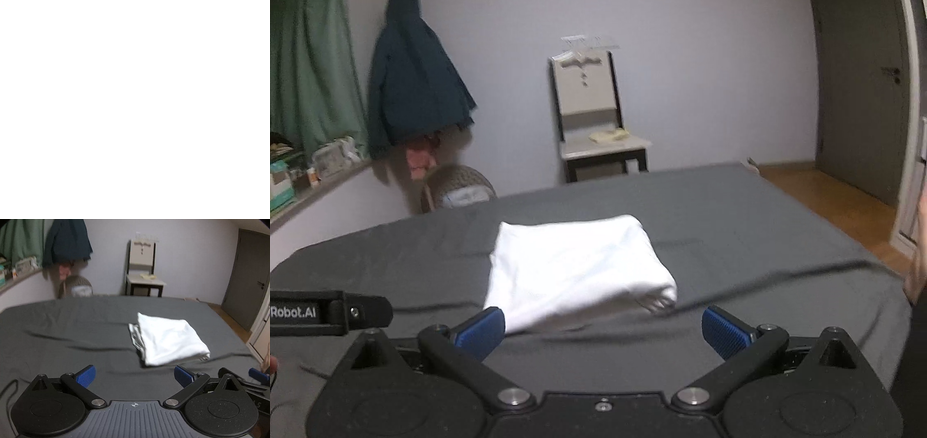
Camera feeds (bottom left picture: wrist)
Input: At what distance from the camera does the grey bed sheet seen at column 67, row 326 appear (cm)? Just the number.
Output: 39.8
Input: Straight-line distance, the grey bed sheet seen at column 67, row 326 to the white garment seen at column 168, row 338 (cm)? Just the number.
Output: 34.6
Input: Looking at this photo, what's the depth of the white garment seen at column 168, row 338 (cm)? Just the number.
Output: 39.3
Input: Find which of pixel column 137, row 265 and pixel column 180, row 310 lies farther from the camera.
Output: pixel column 137, row 265
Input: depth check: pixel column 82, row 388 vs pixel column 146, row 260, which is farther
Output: pixel column 146, row 260
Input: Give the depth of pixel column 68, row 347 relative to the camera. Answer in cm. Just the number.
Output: 33.5
